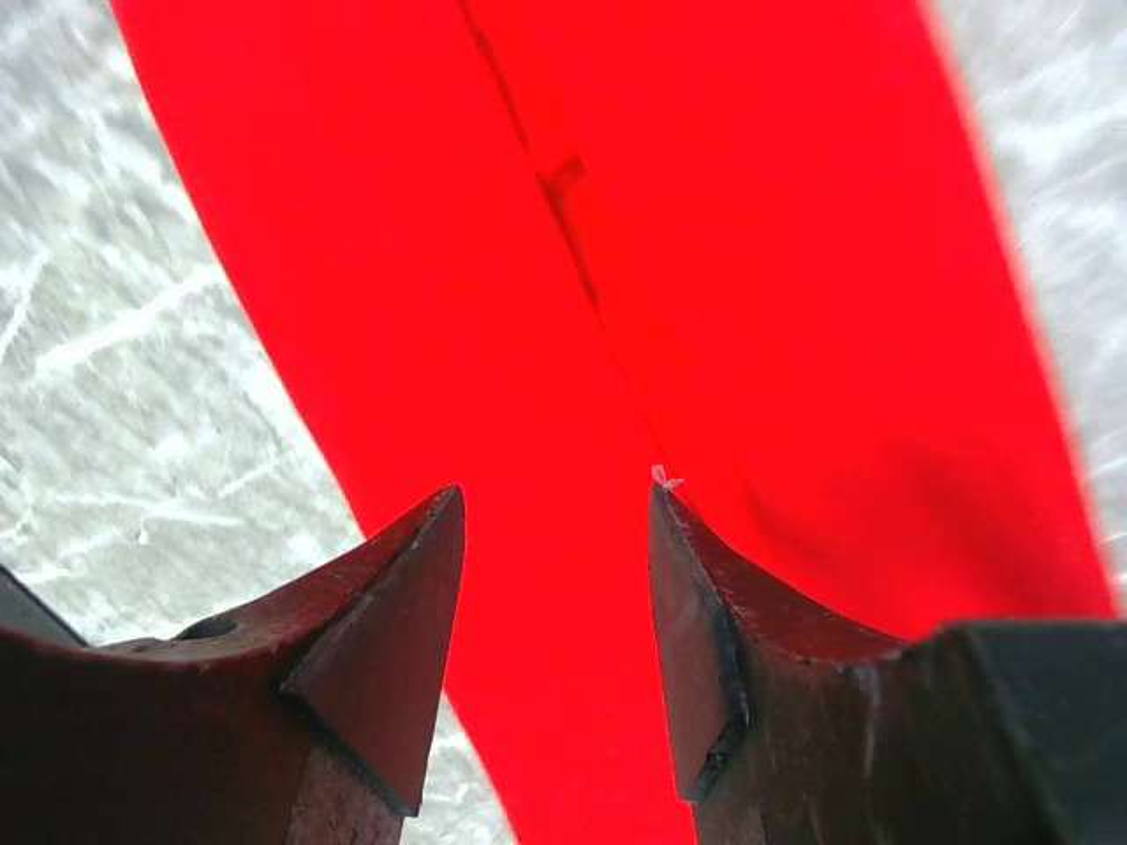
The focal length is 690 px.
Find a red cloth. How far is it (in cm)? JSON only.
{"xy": [803, 335], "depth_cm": 21.5}
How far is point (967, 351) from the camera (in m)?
0.211
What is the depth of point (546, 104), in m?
0.207
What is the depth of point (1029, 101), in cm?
19.5
